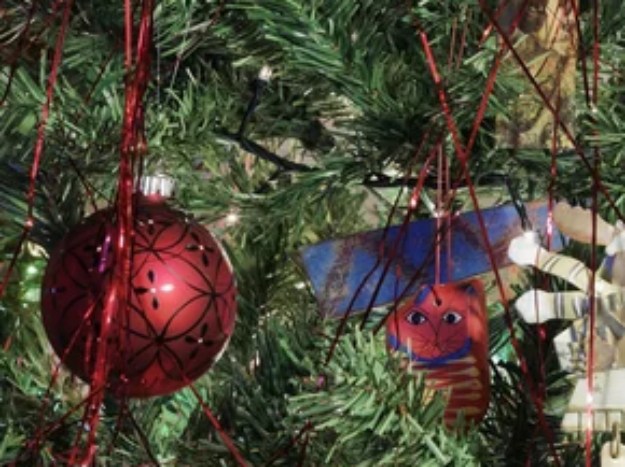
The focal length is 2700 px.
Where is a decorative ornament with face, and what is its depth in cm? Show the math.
Position in the image: (447, 345)
Endpoints: (429, 287), (470, 420)
Span in the image = √((470 - 429)² + (420 - 287)²) = 139 px
Physical span ≈ 5.3 cm
Distance = focal length · physical span / span in the image = 2700 · 5.3 / 139 = 102.9 cm
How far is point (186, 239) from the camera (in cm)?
96.1
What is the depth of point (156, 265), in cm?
95.0
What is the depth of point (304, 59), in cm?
101.2
